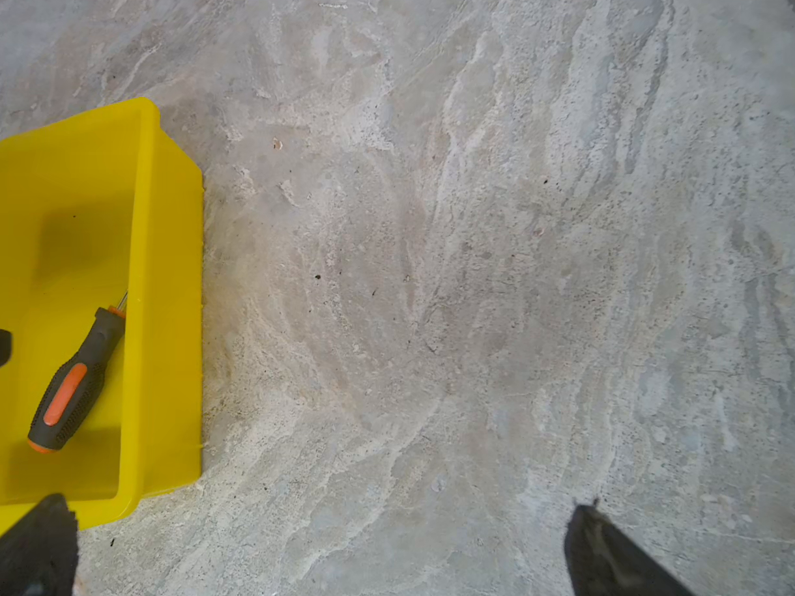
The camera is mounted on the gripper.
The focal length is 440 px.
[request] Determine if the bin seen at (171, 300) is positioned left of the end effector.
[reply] yes
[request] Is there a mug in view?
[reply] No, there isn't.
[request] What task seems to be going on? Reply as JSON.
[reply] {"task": "putting a tool into or taking it out of a container"}
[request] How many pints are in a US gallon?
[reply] There are 8 pints in a US gallon.
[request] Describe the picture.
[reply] A yellow bin holding a black and orange screwdriver sits on a mottled grey surface, with dark gripper tips at the bottom edge.
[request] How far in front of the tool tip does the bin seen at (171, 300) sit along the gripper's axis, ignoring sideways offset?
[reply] The approach-axis offset between the TCP and the bin seen at (171, 300) is 17.4 cm.
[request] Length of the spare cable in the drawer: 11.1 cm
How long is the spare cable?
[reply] 11.1 cm
